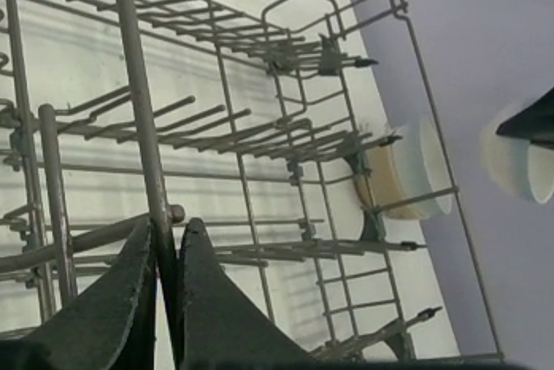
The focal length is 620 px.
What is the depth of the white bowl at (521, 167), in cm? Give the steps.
Physical size ~ 10.3 cm
Edge pixels: (496, 116), (546, 200)
Size in the image = sqrt((546 - 496)**2 + (200 - 116)**2) = 98 px
Distance = focal length * physical size / size in the image = 620 * 10.3 / 98 = 65.2 cm
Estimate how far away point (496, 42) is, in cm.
86.7
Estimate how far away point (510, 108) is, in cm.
66.3
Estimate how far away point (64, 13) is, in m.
0.46
